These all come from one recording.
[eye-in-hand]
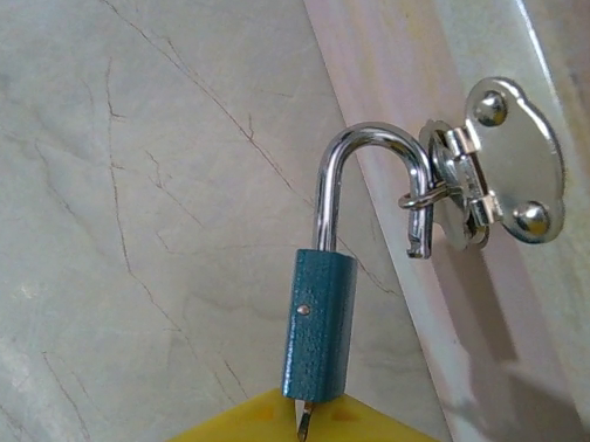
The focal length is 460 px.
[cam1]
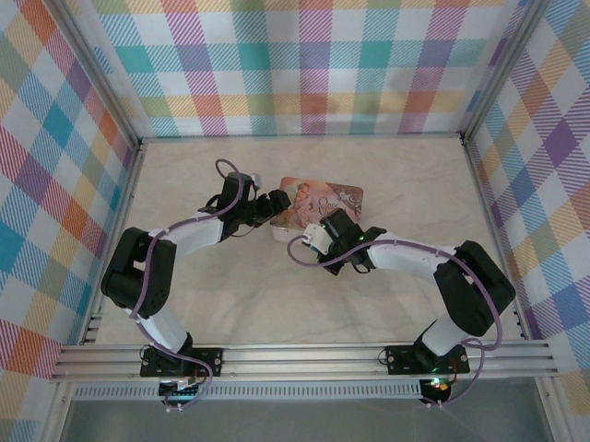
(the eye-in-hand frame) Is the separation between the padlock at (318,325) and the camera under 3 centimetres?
Nope.
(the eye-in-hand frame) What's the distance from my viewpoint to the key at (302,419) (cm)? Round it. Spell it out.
Eight centimetres.
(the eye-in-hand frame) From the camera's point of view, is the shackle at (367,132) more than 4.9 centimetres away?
Yep.
